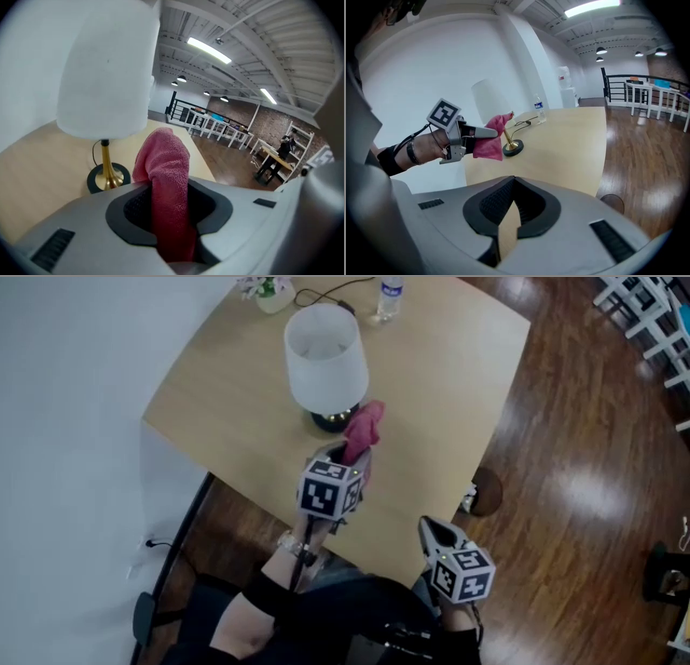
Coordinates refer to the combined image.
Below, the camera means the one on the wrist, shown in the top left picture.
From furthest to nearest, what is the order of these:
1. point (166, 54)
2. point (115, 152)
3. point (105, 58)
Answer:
point (166, 54) → point (115, 152) → point (105, 58)

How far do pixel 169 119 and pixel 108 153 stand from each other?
352.6 centimetres

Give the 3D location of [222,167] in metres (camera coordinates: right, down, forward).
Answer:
(1.200, 0.716, 1.911)

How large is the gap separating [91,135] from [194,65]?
536.6 cm

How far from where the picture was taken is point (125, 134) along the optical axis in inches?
4.18

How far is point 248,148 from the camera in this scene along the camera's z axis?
385.6 centimetres

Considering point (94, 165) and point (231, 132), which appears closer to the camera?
point (94, 165)

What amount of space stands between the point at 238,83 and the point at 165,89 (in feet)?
13.40

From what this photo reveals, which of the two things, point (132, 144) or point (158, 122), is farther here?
point (158, 122)

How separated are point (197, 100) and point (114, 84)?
588.4 centimetres

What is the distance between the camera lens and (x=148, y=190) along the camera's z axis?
0.08 m

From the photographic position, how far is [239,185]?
1490 mm

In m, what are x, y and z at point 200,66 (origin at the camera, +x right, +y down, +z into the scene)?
(1.502, -3.547, 3.638)

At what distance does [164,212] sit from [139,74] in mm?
159

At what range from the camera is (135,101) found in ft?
0.34

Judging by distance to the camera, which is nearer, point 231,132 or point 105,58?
point 105,58

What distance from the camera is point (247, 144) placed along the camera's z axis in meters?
3.61

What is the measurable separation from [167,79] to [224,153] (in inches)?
200.09

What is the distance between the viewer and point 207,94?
515.2cm

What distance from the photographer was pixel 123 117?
0.10m

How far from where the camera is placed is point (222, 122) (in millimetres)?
2983

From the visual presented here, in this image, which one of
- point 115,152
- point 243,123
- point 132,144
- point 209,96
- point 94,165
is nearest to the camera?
point 94,165

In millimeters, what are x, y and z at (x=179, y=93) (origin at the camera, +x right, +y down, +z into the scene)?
(444, -2738, 5128)
